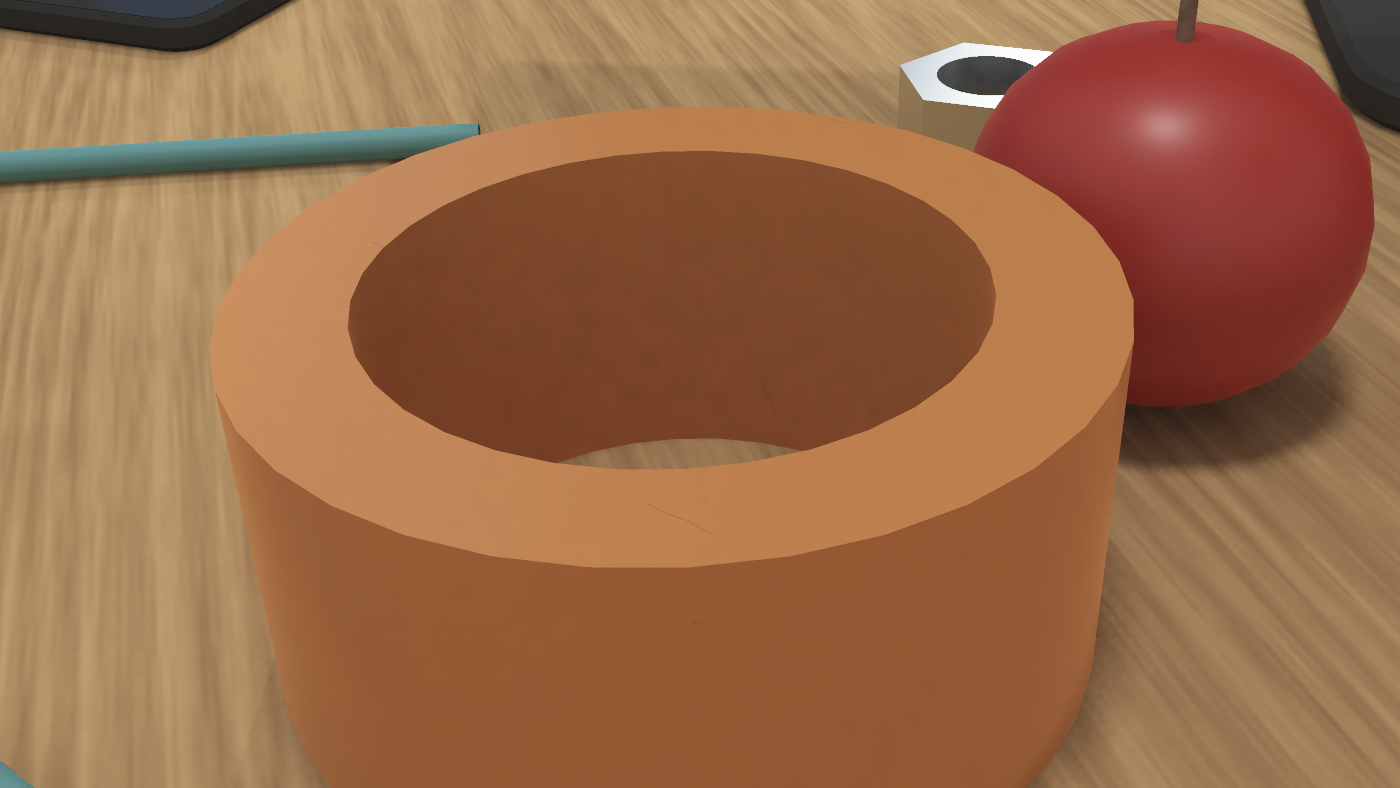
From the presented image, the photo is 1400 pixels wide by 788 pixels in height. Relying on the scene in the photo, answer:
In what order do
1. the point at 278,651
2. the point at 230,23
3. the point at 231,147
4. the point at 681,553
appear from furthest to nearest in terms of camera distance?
1. the point at 230,23
2. the point at 231,147
3. the point at 278,651
4. the point at 681,553

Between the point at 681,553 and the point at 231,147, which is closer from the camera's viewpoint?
the point at 681,553

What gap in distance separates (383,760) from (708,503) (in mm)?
50

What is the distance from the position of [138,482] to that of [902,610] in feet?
0.449

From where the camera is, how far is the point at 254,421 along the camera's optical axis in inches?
6.80

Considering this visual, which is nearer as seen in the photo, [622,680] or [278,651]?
[622,680]

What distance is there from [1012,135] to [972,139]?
0.082 m

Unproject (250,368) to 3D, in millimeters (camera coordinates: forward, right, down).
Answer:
(182, -50, -3)

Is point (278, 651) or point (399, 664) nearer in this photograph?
point (399, 664)

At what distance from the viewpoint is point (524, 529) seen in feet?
0.510

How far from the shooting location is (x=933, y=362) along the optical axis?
22.0cm

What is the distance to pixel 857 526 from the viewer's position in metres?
0.154

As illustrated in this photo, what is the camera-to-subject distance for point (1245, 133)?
0.222 meters

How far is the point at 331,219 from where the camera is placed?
0.697ft

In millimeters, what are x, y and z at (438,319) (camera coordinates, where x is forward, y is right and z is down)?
(220, -35, -10)

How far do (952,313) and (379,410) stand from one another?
78 mm

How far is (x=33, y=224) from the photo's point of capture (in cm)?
32.3

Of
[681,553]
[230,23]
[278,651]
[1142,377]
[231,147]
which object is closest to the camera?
[681,553]

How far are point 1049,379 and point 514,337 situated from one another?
87 mm

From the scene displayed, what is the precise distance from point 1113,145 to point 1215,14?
0.197m

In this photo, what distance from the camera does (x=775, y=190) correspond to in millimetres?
227

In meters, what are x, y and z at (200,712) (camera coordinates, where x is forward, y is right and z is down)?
(0.205, -0.062, 0.040)

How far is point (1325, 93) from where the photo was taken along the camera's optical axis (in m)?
0.233
